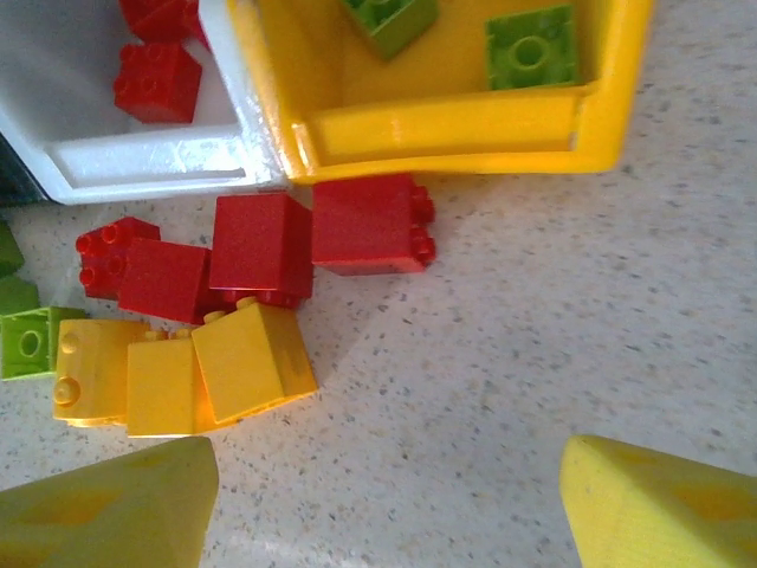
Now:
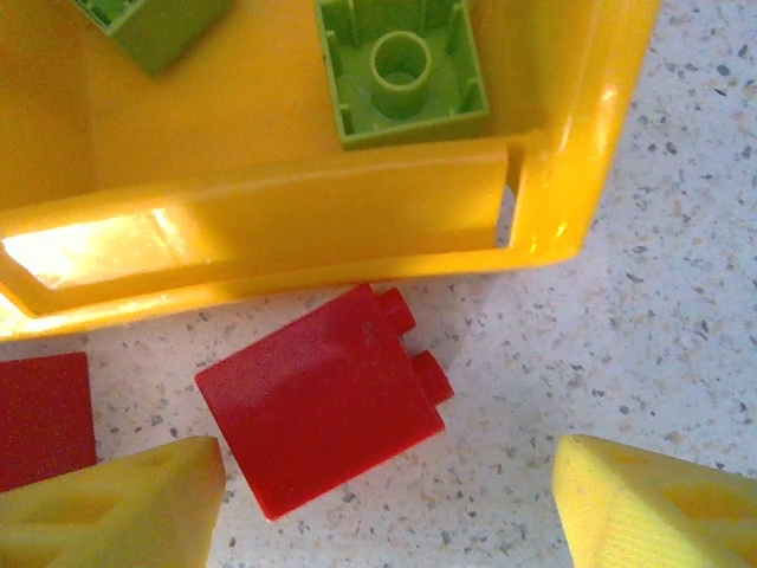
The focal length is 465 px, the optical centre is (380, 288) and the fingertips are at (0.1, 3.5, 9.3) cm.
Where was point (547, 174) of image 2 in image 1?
[596, 107]
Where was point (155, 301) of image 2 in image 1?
[383, 165]
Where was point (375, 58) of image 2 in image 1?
[514, 51]
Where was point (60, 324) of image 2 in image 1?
[334, 172]
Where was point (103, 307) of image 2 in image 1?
[356, 165]
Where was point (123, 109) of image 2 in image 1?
[361, 78]
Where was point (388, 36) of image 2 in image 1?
[523, 39]
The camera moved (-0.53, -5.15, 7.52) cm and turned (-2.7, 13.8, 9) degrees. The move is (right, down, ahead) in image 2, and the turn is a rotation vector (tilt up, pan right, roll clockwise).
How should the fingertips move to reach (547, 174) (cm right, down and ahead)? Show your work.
Same point in image 1: (596, 107)
Lens distortion: small
Without the rotation = (596, 107) rotated by (2.7, -13.8, -9) degrees = (445, 73)
Disparity in x = 445 - 547 = -102 px
Pixels from centre = 445 - 380 = 65 px
Depth = (focal length * move right - pixels from centre * move ahead) / disparity = (465 * (-0.53) - 65 * 7.52) / (-102) = (-246.45 - 488.8) / (-102) = -735.25 / (-102) = 7.2 cm
Right of the camera = (x - centre x) * depth / focal length = (547 - 380) * 7.2 / 465 = 2.6 cm
Down from the camera = (y - centre y) * depth / focal length = (174 - 288) * 7.2 / 465 = -1.8 cm
Offset = (right, down, depth) - fingertips = (2.6, -1.8, 7.2) - (0.1, 3.5, 9.3) = (2.5, -5.3, -2.1) cm
Is that point where the fingertips would close? no
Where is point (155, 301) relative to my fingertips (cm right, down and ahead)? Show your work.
Same point in image 1: (383, 165)
Lens distortion: small
Without the rotation = (383, 165) rotated by (2.7, -13.8, -9) degrees = (246, 147)
Disparity in y = 147 - 301 = -154 px
Pixels from centre = 147 - 288 = -141 px
Depth = (focal length * move down - pixels from centre * move ahead) / disparity = (465 * (-5.15) - (-141) * 7.52) / (-154) = (-2394.75 - (-1060.32)) / (-154) = -1334.43 / (-154) = 8.7 cm
Right of the camera = (x - centre x) * depth / focal length = (155 - 380) * 8.7 / 465 = -4.2 cm
Down from the camera = (y - centre y) * depth / focal length = (301 - 288) * 8.7 / 465 = 0.2 cm
Offset = (right, down, depth) - fingertips = (-4.2, 0.2, 8.7) - (0.1, 3.5, 9.3) = (-4.3, -3.3, -0.6) cm
Is that point where the fingertips would close? no
